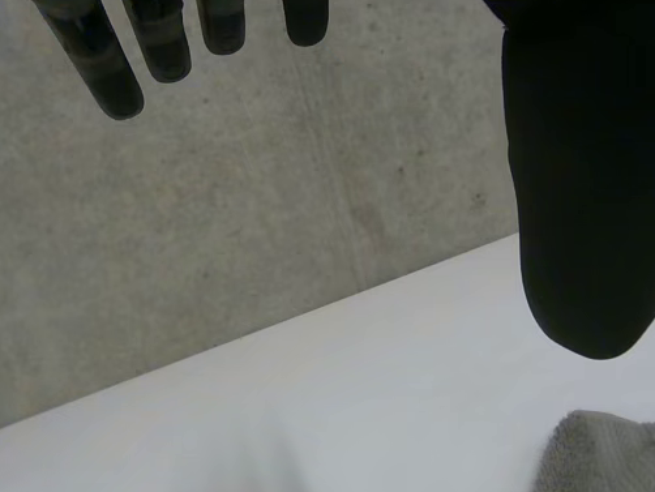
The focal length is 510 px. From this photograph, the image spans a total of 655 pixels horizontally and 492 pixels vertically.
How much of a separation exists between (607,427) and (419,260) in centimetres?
45.5

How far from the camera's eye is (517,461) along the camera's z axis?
35.0 centimetres

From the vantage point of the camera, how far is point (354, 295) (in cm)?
75.0

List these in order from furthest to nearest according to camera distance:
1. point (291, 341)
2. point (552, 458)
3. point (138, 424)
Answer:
point (291, 341), point (138, 424), point (552, 458)

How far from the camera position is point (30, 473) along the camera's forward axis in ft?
1.72

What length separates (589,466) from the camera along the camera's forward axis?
0.31 meters

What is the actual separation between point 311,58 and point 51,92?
1.063ft

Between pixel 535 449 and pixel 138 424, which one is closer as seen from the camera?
pixel 535 449

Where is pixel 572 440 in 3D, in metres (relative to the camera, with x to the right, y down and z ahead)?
(0.158, 0.126, 0.332)

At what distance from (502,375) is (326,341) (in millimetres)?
235

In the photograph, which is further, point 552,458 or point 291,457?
point 291,457

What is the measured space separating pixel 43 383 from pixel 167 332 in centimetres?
16.7

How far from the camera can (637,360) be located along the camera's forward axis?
0.41m

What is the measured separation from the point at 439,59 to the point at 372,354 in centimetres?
43.5

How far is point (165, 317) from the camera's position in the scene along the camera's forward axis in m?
0.69

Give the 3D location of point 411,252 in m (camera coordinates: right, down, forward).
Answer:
(0.126, 0.010, 0.772)

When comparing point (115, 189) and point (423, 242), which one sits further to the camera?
point (423, 242)

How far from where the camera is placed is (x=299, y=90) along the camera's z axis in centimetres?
68.3

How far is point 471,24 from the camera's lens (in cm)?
73.2

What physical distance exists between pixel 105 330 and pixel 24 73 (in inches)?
12.97

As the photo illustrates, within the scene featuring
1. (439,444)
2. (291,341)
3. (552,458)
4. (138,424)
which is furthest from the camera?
(291,341)

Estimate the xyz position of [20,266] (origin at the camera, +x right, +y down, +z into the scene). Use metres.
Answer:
(-0.381, 0.026, 0.628)

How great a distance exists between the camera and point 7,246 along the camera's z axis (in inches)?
24.42
